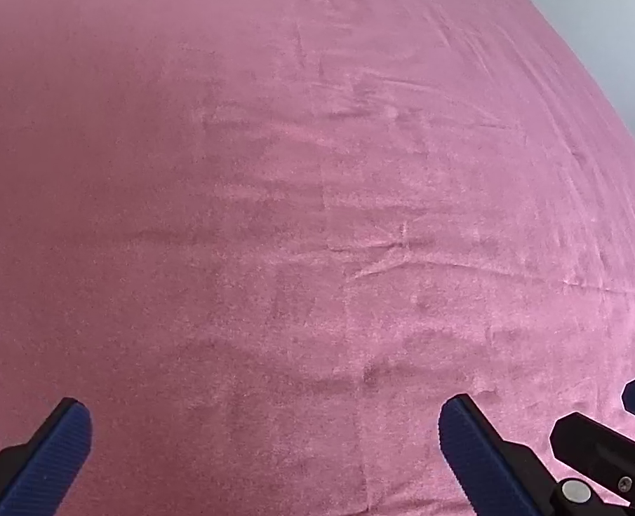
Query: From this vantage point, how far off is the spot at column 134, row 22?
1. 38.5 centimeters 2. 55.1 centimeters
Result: 2
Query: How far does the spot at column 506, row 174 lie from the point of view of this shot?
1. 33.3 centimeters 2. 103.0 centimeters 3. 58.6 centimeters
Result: 3
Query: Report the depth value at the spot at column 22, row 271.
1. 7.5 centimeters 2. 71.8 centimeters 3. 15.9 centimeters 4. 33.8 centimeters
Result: 4
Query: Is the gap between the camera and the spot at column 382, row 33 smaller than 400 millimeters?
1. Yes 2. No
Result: 2
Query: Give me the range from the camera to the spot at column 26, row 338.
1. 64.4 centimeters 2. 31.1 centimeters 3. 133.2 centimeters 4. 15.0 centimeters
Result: 2
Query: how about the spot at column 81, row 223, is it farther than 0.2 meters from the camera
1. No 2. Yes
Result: 2
